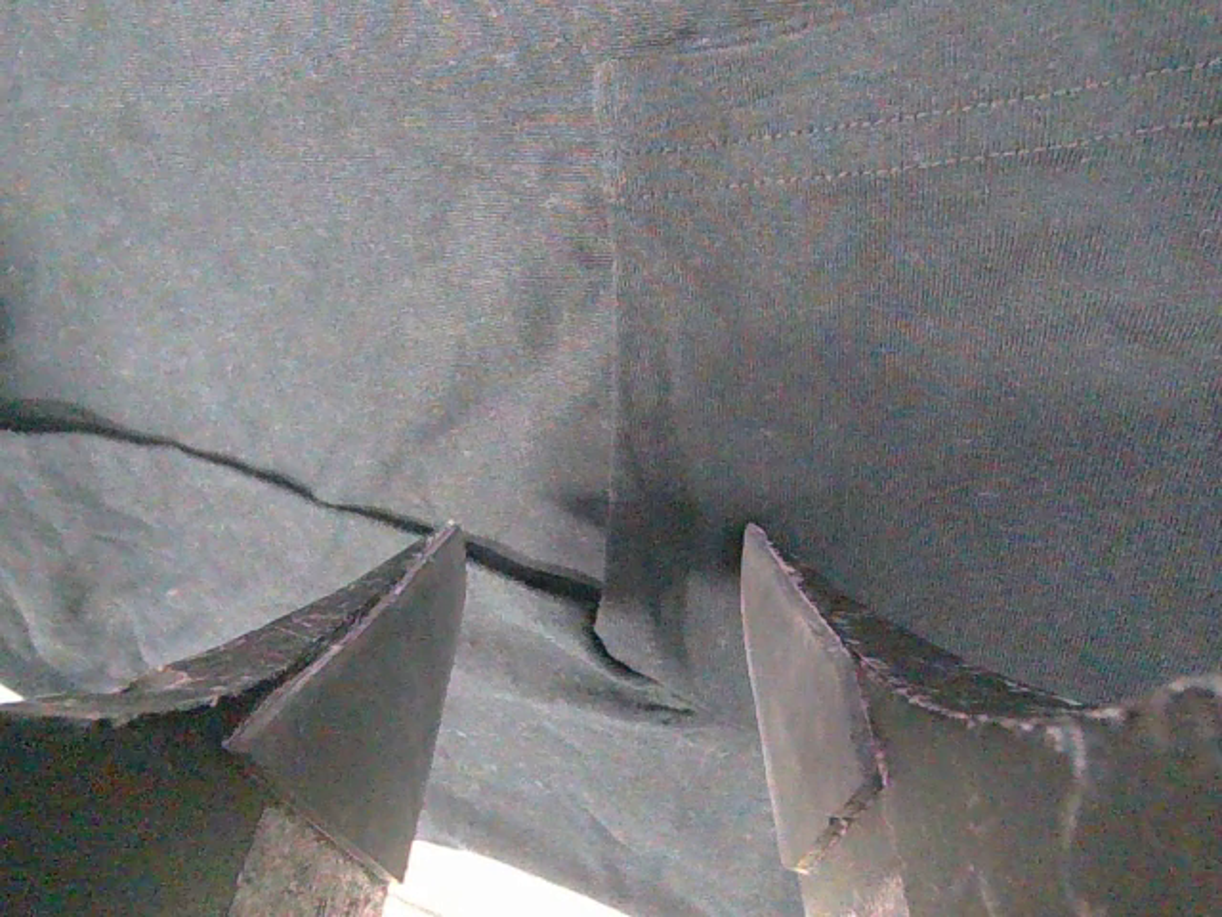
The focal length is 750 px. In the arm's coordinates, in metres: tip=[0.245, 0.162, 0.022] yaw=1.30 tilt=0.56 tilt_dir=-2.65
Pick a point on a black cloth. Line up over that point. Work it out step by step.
Black cloth: pixel (617, 281)
Going straight down, the gripper lands at: (626, 515)
Error right in the image ≈ -0.002 m
Error up in the image ≈ 0.050 m
Image right, in the arm's axes = (cos(yaw), sin(yaw)) = (cos(1.30), sin(1.30)) = (0.267, 0.964)
Image up, in the arm's axes = (-sin(yaw), cos(yaw)) = (-0.964, 0.267)
Move = error right × image right + error up × image up = -0.002 × (0.267, 0.964) + 0.050 × (-0.964, 0.267) = (-0.049, 0.011) m
Goal = tip + move = (0.245, 0.162) + (-0.049, 0.011) = (0.196, 0.173) m
Length of the move = √((-0.049)² + 0.011²) = 0.050 m
Lined up before the move (within 0.02 m)? 0.050 ≥ 0.02, so no
